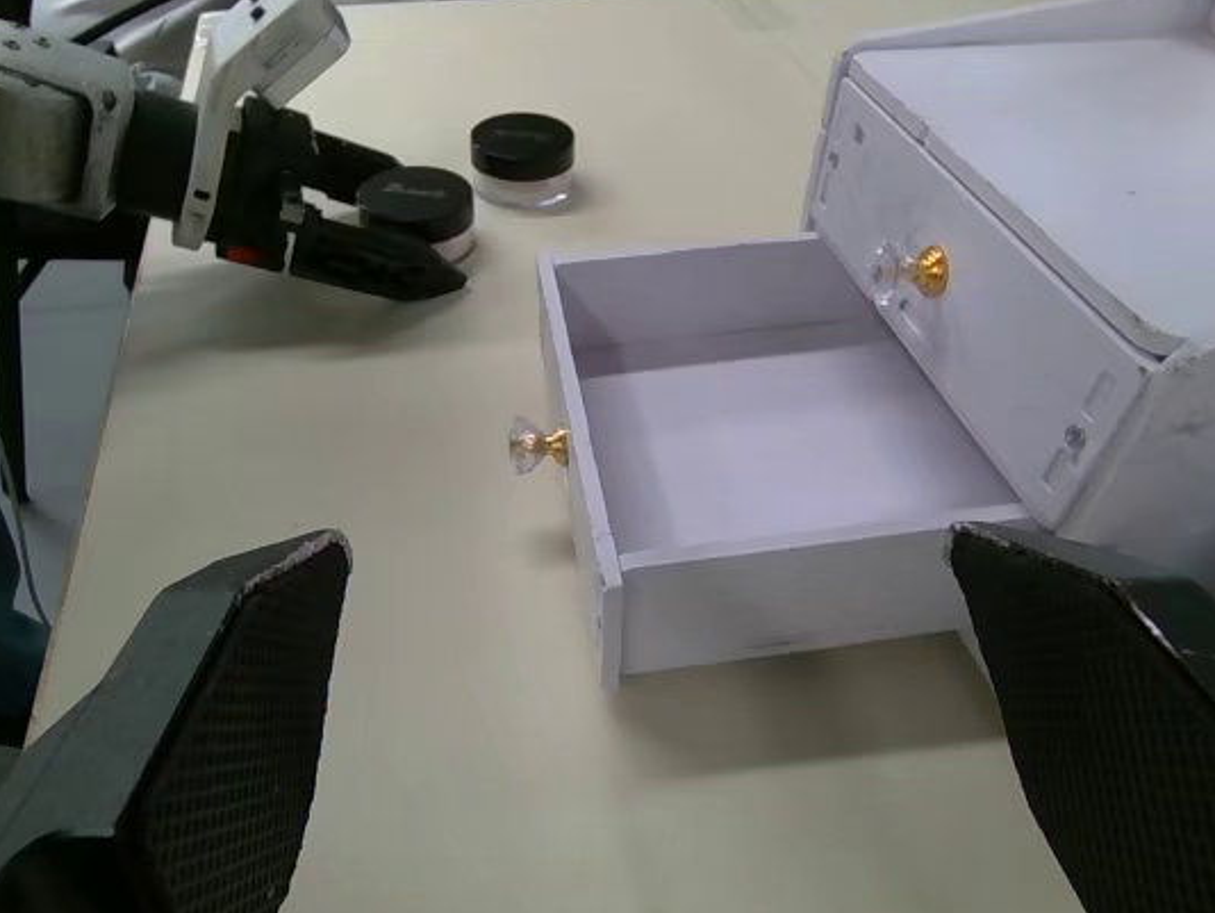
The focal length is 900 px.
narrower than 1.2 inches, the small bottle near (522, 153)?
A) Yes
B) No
B
